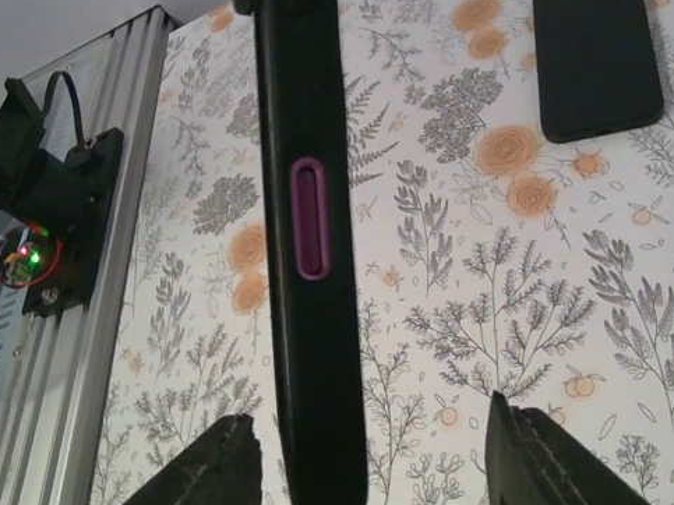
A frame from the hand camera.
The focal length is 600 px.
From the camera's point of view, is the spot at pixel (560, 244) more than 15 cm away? yes
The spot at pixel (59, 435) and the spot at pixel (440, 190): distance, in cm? The distance is about 32.3 cm.
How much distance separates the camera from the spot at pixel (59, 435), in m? Depth: 0.446 m.
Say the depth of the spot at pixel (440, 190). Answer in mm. It's about 390 mm away.
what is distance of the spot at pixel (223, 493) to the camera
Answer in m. Depth: 0.069 m.
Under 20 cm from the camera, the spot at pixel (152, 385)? no
